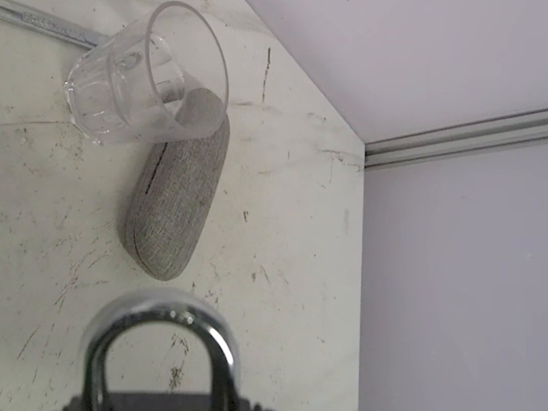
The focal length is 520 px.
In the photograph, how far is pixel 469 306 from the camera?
0.743 meters

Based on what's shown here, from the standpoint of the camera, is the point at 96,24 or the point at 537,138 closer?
the point at 96,24

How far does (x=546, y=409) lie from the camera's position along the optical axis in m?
0.678

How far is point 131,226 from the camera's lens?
36.8 centimetres

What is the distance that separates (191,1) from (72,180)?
227 millimetres

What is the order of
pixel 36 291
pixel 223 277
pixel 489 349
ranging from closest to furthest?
pixel 36 291
pixel 223 277
pixel 489 349

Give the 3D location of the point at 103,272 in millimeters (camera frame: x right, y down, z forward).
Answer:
(-122, 44, 362)

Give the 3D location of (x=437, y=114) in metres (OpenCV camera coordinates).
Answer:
(0.216, -0.122, 0.780)

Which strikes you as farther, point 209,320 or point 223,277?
point 223,277

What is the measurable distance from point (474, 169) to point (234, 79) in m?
0.408

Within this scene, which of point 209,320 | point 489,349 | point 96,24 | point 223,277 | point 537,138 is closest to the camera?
point 209,320

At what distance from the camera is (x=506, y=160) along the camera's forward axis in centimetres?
77.7

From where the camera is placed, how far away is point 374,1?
1.960 feet

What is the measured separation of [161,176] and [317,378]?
33.1 centimetres

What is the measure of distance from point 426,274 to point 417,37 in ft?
0.986

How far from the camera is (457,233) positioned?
0.777 meters

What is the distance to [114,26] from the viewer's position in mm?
390

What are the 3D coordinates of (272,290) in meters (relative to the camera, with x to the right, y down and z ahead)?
(-0.007, 0.079, 0.558)

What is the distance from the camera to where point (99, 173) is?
0.365 m

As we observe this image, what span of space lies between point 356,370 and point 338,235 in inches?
6.10

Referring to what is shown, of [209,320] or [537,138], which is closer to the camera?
[209,320]

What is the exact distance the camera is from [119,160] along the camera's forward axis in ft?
1.258

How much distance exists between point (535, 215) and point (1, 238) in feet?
2.147
